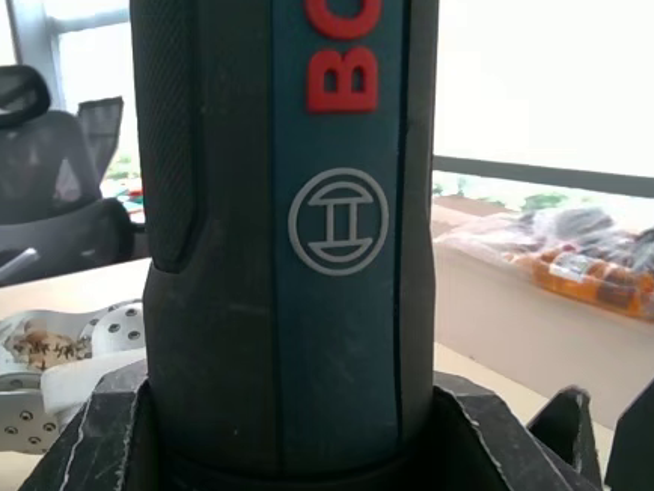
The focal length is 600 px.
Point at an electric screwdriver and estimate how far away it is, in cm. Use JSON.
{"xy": [285, 67], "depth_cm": 5.9}
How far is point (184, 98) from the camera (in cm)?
6.3
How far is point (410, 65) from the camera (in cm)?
6.2
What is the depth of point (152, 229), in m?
0.071
